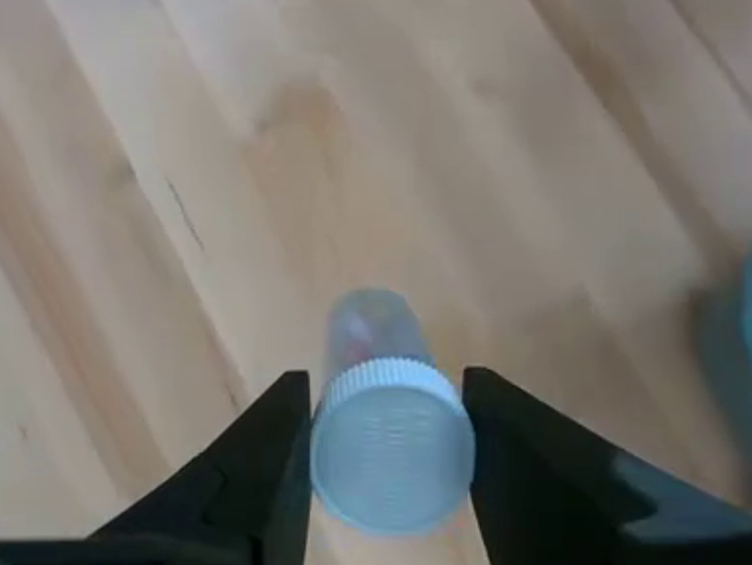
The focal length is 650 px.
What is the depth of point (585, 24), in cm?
25.0
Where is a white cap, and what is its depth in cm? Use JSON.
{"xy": [391, 435], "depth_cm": 9.4}
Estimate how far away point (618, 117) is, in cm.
24.5
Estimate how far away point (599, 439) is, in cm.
7.8
